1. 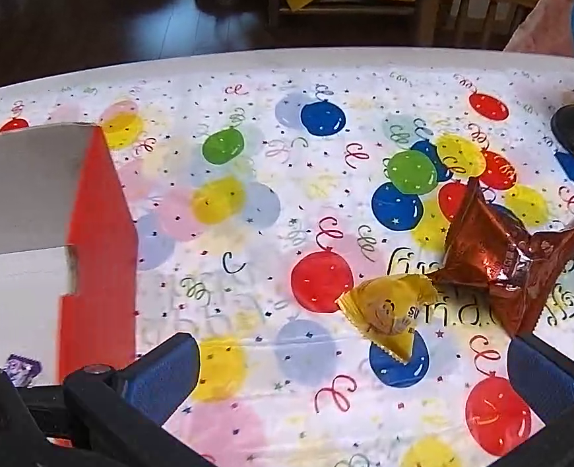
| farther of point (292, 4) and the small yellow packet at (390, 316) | point (292, 4) |
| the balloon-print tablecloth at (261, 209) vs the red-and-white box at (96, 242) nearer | the red-and-white box |
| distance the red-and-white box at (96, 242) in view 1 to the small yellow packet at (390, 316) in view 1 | 6.8in |
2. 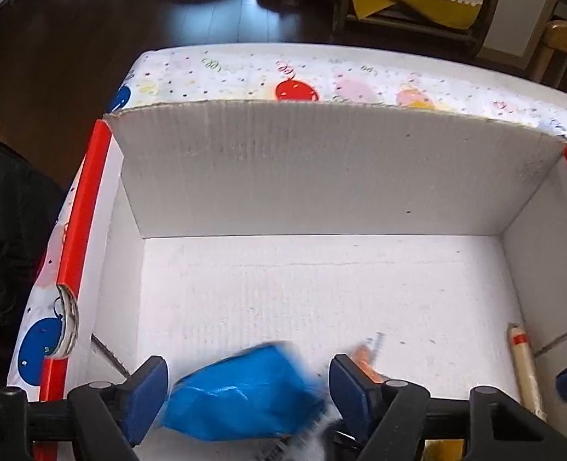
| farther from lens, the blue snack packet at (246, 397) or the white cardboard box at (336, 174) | the white cardboard box |
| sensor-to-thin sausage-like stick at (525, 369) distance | 9.1in |
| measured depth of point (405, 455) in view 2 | 2.6in |
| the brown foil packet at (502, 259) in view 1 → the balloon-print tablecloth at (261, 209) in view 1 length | 7.1in |
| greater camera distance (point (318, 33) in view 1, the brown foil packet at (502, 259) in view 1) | point (318, 33) in view 1 |
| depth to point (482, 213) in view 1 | 11.9in |
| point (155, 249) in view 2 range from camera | 10.4in |
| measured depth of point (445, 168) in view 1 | 16.0in |
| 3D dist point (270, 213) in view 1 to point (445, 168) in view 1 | 6.1in |
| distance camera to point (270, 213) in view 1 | 14.7in |
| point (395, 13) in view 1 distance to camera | 75.1in |
